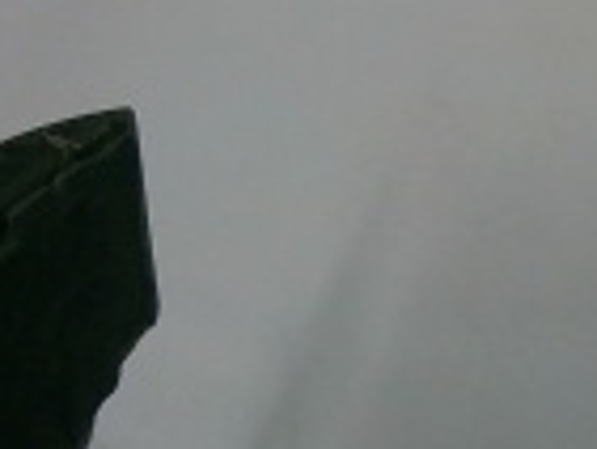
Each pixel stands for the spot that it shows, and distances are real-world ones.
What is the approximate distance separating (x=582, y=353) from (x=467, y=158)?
6.3 centimetres

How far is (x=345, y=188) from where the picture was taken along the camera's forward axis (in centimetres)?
26.0

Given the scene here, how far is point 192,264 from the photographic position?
0.887 ft

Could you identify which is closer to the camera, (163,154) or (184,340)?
(184,340)

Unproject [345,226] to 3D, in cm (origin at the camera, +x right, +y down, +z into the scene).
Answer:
(1.3, 0.0, 25.5)

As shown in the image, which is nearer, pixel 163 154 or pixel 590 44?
pixel 590 44

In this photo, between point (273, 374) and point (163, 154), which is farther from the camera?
point (163, 154)

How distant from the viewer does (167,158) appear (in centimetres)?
29.1

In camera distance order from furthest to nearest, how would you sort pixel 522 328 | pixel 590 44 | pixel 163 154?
pixel 163 154 → pixel 590 44 → pixel 522 328

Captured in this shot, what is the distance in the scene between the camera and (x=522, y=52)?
0.25 metres

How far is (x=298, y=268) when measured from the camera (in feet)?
0.84

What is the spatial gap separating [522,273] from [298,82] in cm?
9.6

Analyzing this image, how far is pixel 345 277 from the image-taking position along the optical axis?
0.25 m

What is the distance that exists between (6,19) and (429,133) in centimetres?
17.3

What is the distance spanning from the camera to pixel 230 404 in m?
0.25

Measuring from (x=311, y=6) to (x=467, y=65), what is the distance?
6.0 centimetres

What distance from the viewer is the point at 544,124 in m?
0.24

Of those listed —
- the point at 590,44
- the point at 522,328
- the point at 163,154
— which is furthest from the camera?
the point at 163,154

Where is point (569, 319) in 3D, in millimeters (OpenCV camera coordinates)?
(65, 24, 218)

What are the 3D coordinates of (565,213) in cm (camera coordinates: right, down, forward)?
(6.8, -0.2, 22.9)

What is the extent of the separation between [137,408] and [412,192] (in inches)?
3.51

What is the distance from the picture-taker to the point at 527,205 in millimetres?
234

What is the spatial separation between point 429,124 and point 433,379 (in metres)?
0.07
